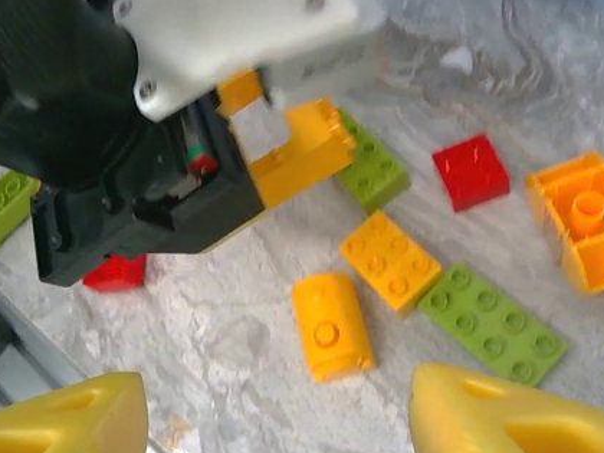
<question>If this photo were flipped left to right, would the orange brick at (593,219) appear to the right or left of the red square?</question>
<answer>Left.</answer>
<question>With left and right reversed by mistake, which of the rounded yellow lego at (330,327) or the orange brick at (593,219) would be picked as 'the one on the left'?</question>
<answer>The orange brick.</answer>
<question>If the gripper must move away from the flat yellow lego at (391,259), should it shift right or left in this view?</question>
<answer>Left.</answer>
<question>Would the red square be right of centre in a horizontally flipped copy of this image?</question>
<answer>No.</answer>
